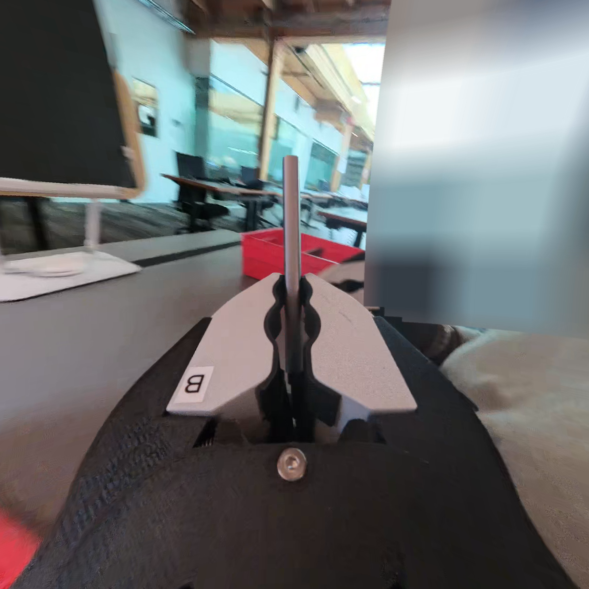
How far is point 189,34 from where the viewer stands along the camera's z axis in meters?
4.478

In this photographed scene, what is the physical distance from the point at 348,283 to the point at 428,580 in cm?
28.0

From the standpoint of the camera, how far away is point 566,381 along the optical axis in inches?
6.76

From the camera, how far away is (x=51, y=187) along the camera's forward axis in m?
0.395

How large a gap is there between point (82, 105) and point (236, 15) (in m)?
5.623

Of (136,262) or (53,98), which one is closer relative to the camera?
(53,98)

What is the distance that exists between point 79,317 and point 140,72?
5.712 meters

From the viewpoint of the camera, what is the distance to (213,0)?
13.313 feet

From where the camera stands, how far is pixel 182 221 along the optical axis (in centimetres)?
398.3

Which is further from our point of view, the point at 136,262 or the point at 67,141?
the point at 136,262

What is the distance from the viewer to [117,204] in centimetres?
429.6

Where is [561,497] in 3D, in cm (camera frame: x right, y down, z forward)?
(14.0, 10.7, 13.0)

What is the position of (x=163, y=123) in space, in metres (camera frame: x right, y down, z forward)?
(-2.482, -3.250, 4.687)

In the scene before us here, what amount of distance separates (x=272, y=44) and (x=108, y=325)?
542.7 cm

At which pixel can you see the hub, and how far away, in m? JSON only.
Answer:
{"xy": [291, 217], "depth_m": 0.113}

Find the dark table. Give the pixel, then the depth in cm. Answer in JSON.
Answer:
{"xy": [95, 334], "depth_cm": 33.8}

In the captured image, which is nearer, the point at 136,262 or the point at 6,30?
the point at 6,30

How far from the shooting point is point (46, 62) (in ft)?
1.257

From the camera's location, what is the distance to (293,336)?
124 millimetres
